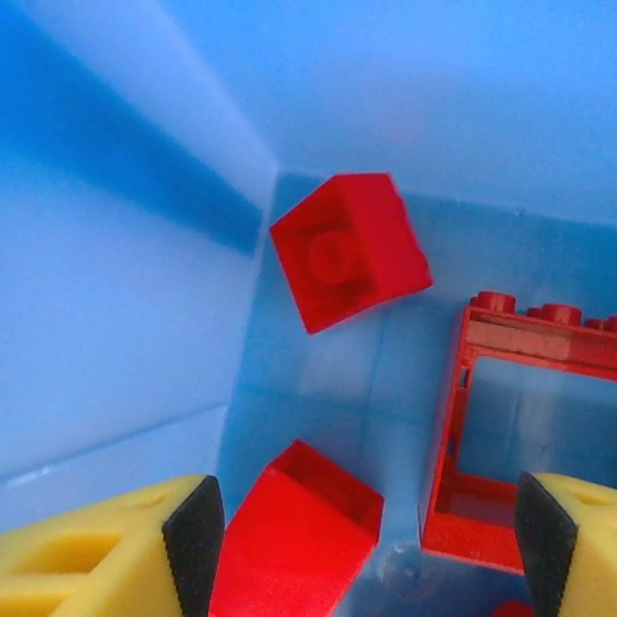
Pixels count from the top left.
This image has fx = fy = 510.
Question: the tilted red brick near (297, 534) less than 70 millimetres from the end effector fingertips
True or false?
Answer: true

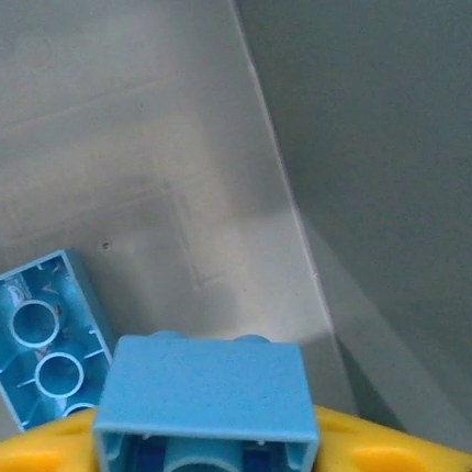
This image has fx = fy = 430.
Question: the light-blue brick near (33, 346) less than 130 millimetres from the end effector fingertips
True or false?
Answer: true

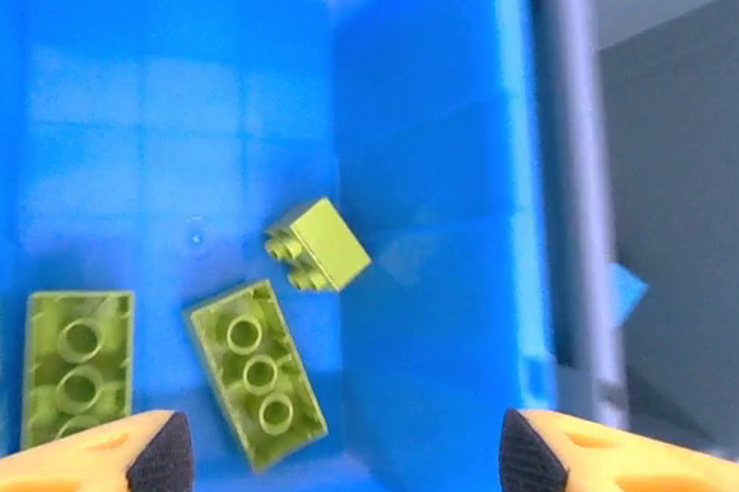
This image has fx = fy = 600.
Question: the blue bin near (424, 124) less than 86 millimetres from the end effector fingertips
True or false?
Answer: false

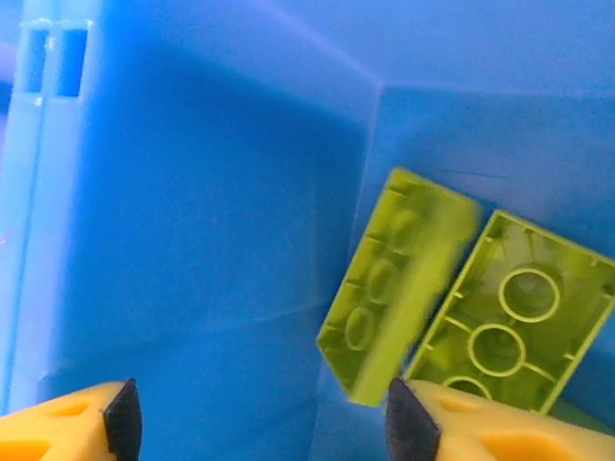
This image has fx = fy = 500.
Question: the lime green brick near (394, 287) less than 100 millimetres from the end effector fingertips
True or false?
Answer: true

